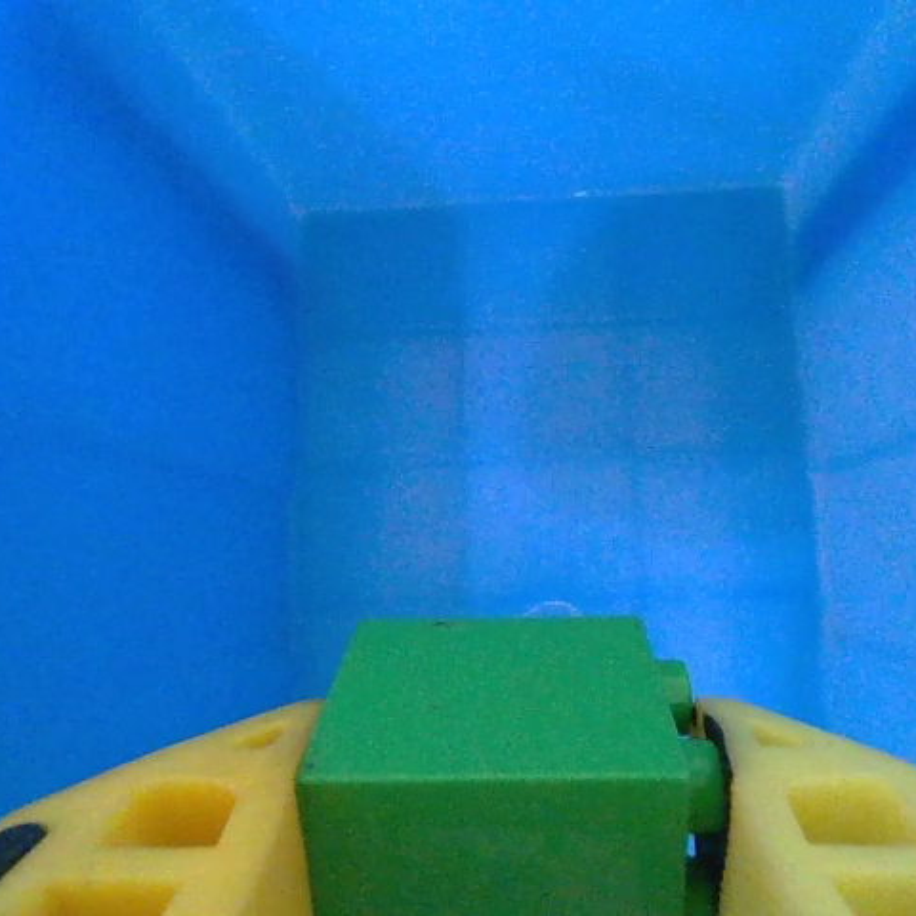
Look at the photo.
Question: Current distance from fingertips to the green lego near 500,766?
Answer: It's 2.2 centimeters.

